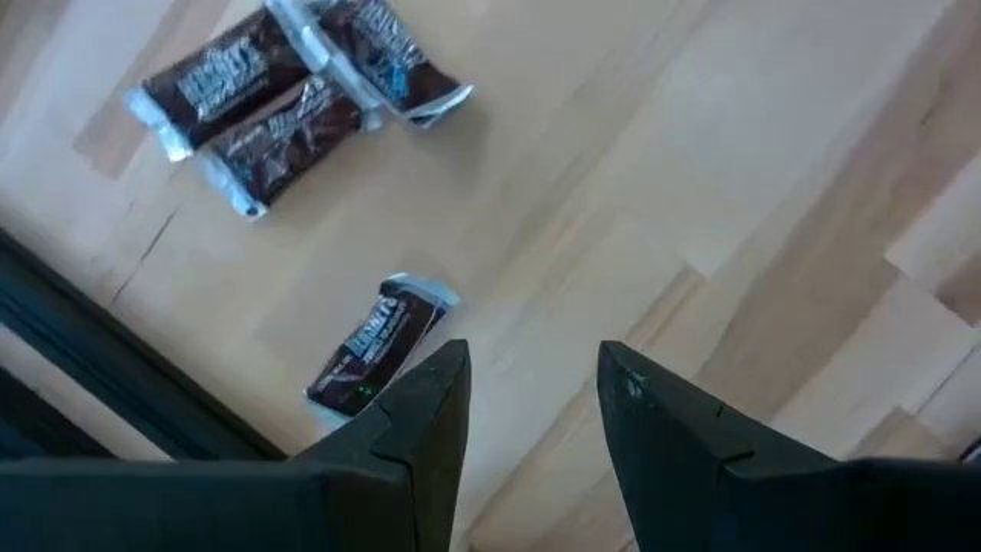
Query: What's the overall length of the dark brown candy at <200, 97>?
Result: I'd put the dark brown candy at <200, 97> at 2.6 in.
